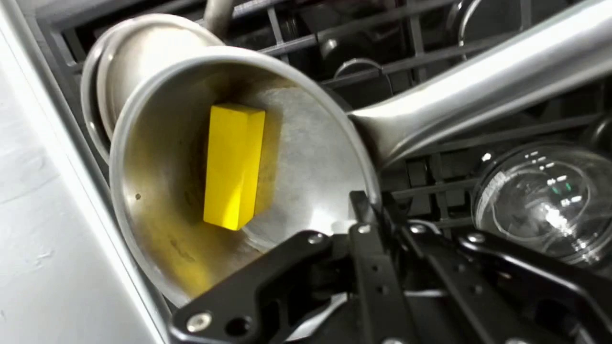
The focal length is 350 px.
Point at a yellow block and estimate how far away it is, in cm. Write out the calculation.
Location: (232, 167)
Endpoints: (226, 228), (238, 106)
Size in pixels = sqrt((238 - 226)**2 + (228 - 106)**2) = 123 px
Real size ~ 8.2 cm
Depth = focal length * real size / size in pixels = 350 * 8.2 / 123 = 23.3 cm
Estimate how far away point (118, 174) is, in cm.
19.8
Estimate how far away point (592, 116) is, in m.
0.36
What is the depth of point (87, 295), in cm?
56.0
